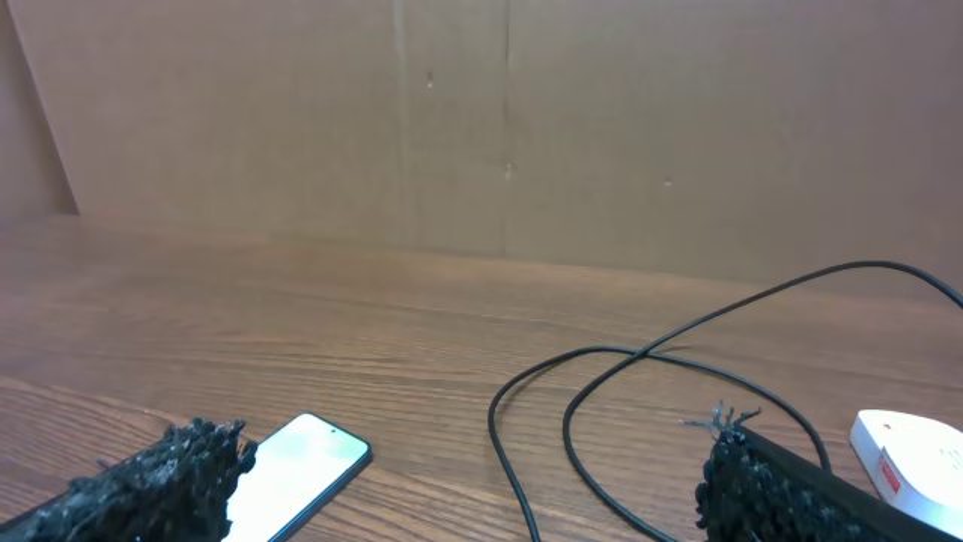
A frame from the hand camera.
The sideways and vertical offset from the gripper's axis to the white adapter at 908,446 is 24.5 centimeters right and 13.5 centimeters down.
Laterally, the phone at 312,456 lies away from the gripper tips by 11.6 centimeters left.
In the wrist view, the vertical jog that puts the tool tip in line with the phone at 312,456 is 18.8 centimeters down.
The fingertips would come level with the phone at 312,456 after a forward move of 18.0 centimeters.
